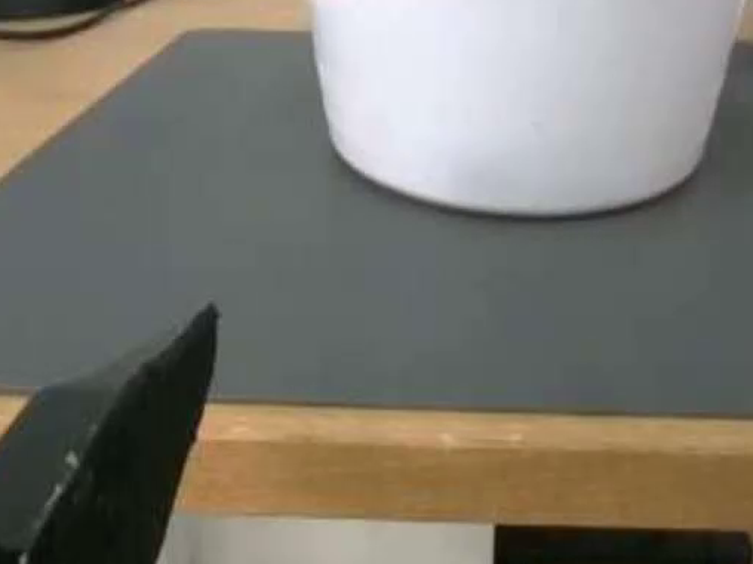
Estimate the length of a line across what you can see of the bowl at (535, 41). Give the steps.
Real size ≈ 17.6 cm
Opposite edges: (311, 33), (730, 48)
Size in pixels = √((730 - 311)² + (48 - 33)²) = 419 px
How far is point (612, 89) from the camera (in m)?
0.268
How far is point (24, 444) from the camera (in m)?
0.089
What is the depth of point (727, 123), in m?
0.392
